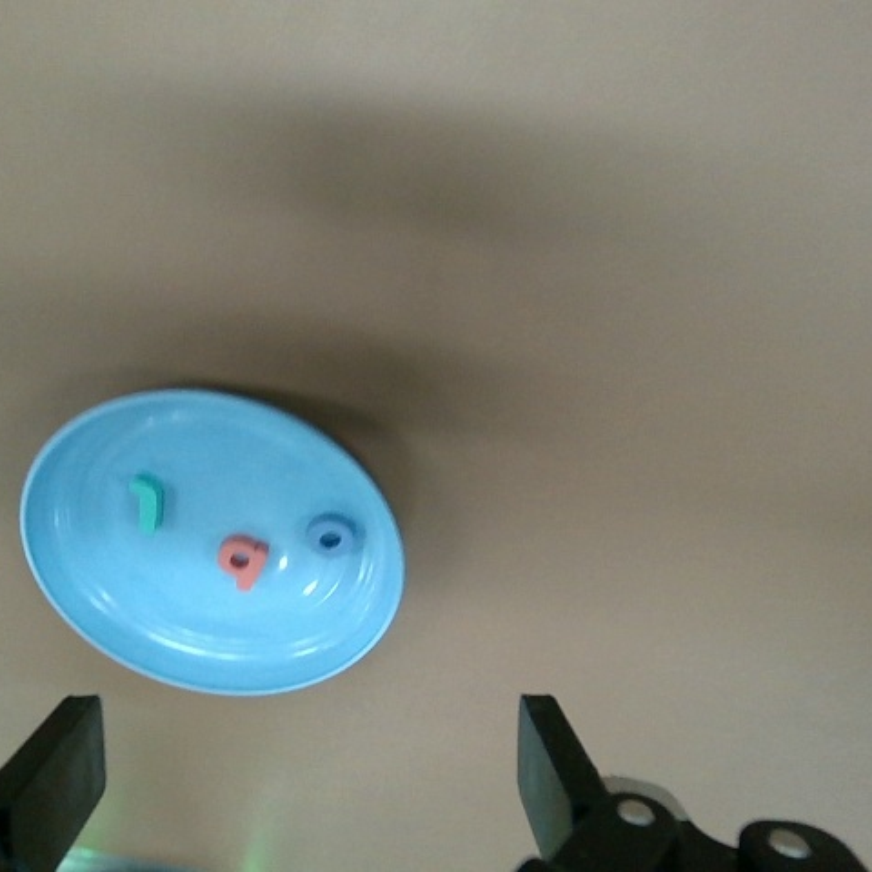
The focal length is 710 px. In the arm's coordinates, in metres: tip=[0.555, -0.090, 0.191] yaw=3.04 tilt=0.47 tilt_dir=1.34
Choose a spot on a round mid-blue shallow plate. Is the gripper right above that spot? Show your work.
Round mid-blue shallow plate: at (217, 545)
Going straight down, the gripper lands at: (360, 360)
Error right in the image ≈ -0.079 m
Error up in the image ≈ -0.108 m
Image right, in the arm's axes = (cos(yaw), sin(yaw)) = (cos(3.04), sin(3.04)) = (-0.995, 0.101)
Image up, in the arm's axes = (-sin(yaw), cos(yaw)) = (-0.101, -0.995)
Move = error right * image right + error up * image up = -0.079 * (-0.995, 0.101) + (-0.108) * (-0.101, -0.995) = (0.090, 0.099) m
Goal = tip + move = (0.555, -0.090) + (0.090, 0.099) = (0.645, 0.009) m
Distance to move = sqrt(0.090^2 + 0.099^2) = 0.134 m
Lined up (within 0.02 m)? 0.134 >= 0.02, so no
